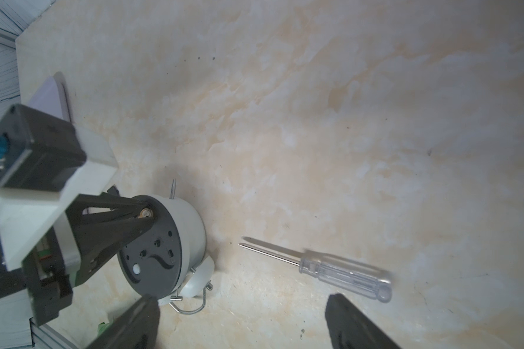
Query: How much farther forward along the approach axis is the thin metal rod at (248, 246) than the fingertips?
Result: 109 mm
Query: Is the pointing axis of your fingers within 50 mm of the thin metal rod at (248, 246)?
Result: no
